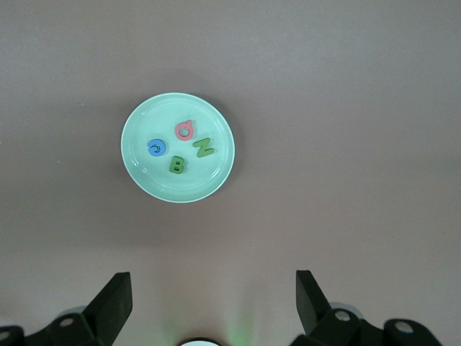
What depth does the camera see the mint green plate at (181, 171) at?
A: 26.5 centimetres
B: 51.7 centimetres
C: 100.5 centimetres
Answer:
B
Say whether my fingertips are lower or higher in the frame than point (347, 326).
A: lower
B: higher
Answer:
B
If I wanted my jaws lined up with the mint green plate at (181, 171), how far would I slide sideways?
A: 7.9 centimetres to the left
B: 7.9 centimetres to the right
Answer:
A
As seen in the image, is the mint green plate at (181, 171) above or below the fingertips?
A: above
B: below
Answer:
A
